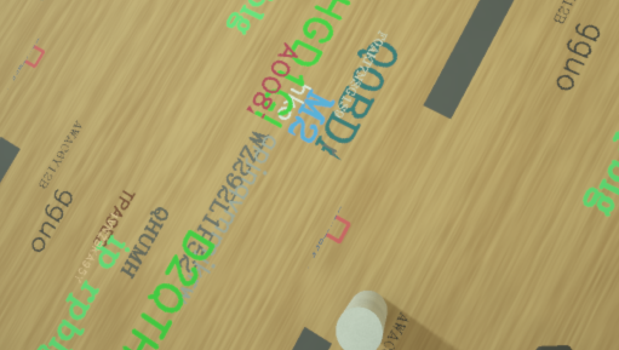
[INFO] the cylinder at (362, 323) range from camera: 0.236 m.
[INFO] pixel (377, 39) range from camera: 0.305 m.
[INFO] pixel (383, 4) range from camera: 0.306 m.
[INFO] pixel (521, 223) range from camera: 0.279 m.
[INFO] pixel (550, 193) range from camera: 0.277 m.
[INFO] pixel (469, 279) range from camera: 0.282 m.
